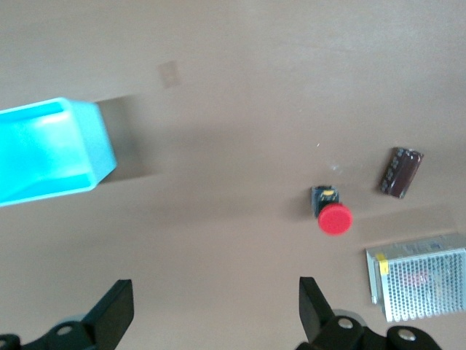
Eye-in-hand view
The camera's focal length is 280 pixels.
1. If the red button @ (336, 216) had to go to where the blue bin @ (57, 152) is, what would the move be in the camera's left/right, up/down and forward/back directions?
left 37.1 centimeters; up 8.1 centimeters; forward 8.1 centimeters
2. Is the red button thinner than 2 centimeters in width? Write 1 for yes and 0 for no.
0
